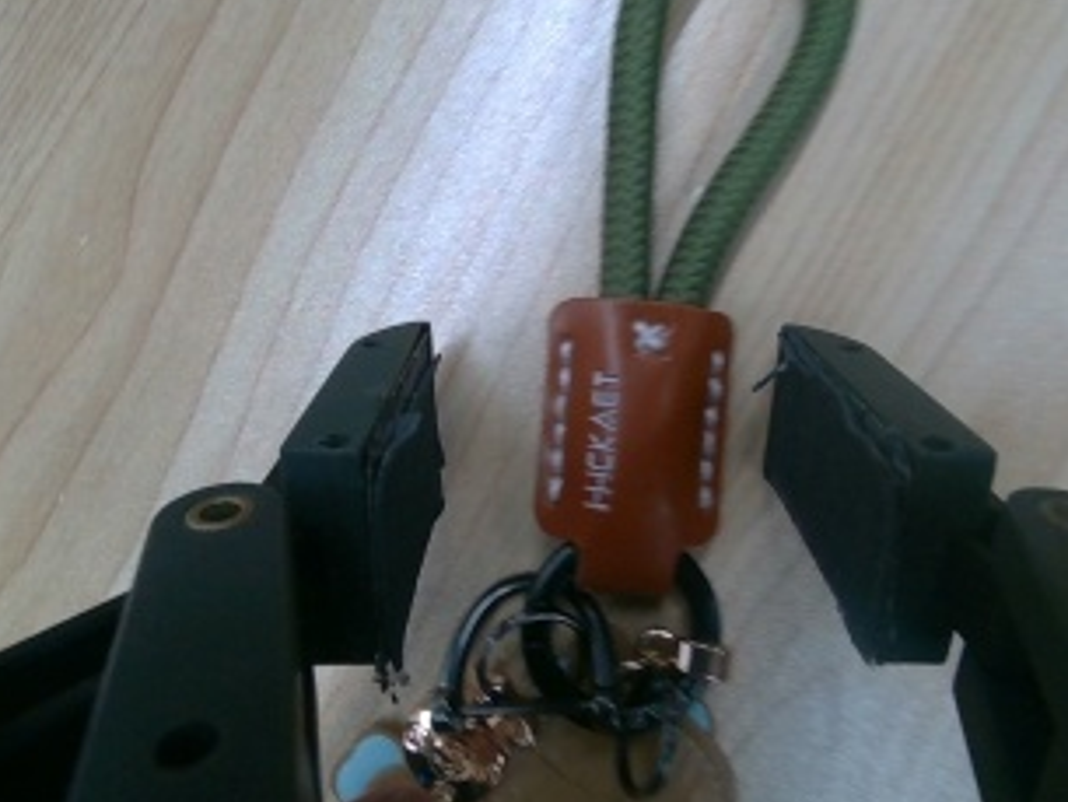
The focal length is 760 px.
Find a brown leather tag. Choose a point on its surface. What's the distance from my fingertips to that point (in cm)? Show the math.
Where the fingertips would meet: at (590, 363), depth ≈ 10.8 cm
Brown leather tag: at (635, 351), depth ≈ 10.1 cm
Forward = object depth - fingertip depth = 10.1 - 10.8 = -0.7 cm
Right of the fingertips ≈ 0.6 cm
Down from the fingertips ≈ -0.1 cm
Distance = sqrt(forward^2 + right^2 + down^2) = sqrt((-0.7)^2 + 0.6^2 + (-0.1)^2) = 0.9 cm
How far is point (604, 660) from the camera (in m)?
0.105
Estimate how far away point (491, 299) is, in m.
0.115
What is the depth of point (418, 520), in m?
0.089
